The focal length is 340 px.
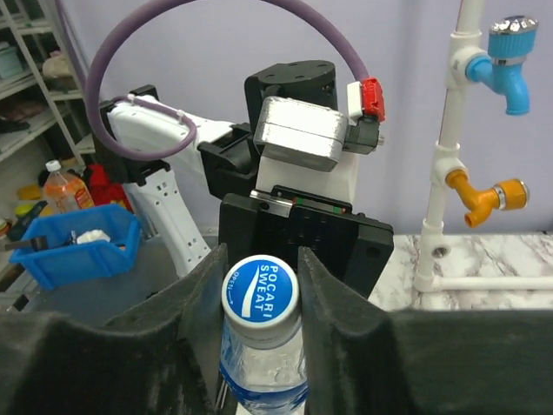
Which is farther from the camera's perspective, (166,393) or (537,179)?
(537,179)

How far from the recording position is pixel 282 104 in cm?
16.0

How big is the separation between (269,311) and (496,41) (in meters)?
0.35

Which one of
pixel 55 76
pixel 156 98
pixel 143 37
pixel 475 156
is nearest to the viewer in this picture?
pixel 156 98

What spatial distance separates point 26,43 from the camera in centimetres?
209.3

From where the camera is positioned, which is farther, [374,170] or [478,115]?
[374,170]

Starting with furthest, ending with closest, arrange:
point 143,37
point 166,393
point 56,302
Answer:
point 56,302, point 143,37, point 166,393

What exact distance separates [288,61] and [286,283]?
604 millimetres

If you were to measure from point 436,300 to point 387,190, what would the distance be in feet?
0.87

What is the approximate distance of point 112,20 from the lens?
63.1 centimetres

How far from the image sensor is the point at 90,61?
2.220ft

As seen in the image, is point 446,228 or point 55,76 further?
point 55,76

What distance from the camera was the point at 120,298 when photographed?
0.75 m

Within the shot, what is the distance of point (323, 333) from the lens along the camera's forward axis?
0.07 meters

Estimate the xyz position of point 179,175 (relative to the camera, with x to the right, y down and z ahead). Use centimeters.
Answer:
(-23.7, -7.9, 83.5)

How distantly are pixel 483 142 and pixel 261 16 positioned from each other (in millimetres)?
509

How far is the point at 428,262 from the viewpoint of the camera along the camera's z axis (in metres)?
0.63

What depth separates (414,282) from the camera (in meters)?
0.69

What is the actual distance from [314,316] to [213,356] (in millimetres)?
40

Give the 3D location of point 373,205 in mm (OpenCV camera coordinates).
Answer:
(234, -4, 823)

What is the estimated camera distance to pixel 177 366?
0.244ft

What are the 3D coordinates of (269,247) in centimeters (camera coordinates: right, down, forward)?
(-0.5, 2.5, 21.5)

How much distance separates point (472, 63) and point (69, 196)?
0.94 meters
